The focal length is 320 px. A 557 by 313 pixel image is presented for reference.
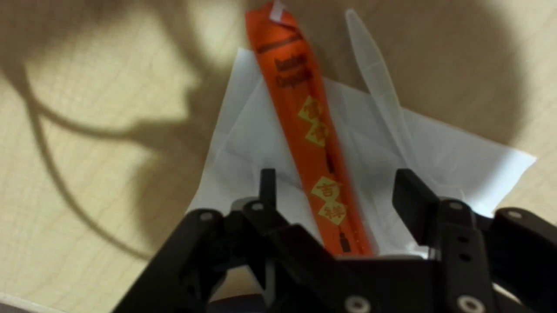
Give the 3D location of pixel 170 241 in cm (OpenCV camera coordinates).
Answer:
(-3.5, 2.7, 10.1)

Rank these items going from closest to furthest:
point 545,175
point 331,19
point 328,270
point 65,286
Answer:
point 328,270
point 331,19
point 545,175
point 65,286

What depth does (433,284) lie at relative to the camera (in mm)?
87

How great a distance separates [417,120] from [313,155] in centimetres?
5.7

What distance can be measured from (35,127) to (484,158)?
23.4 centimetres

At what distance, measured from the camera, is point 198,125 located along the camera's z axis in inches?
6.33

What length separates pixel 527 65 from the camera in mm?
152

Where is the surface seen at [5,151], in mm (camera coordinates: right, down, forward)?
(-140, -3, 163)

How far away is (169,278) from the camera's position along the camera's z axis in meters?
0.085

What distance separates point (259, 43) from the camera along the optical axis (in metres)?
0.138

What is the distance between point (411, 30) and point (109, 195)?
0.176m

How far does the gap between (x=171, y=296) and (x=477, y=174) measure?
0.564 ft

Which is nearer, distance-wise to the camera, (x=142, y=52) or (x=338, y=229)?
(x=142, y=52)

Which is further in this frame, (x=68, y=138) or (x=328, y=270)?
(x=68, y=138)

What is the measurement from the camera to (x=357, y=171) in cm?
17.6

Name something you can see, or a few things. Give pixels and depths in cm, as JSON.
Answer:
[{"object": "tan table", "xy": [105, 174], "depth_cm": 17.2}, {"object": "translucent plastic utensil", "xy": [377, 74], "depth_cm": 15.1}, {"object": "white napkin", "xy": [244, 161], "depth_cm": 17.1}]

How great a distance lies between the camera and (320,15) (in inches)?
5.45

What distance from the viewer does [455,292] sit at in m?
0.073
